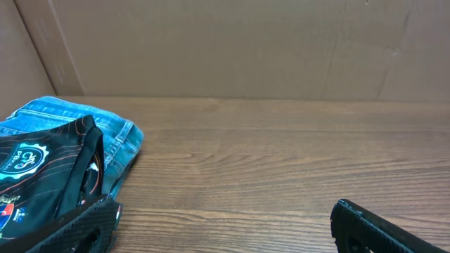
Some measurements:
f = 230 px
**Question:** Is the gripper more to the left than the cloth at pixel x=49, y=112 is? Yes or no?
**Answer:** no

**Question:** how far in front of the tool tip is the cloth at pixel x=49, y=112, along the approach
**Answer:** 23.8 centimeters

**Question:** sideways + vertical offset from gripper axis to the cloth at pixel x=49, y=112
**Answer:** left 26.0 centimeters, then down 5.5 centimeters

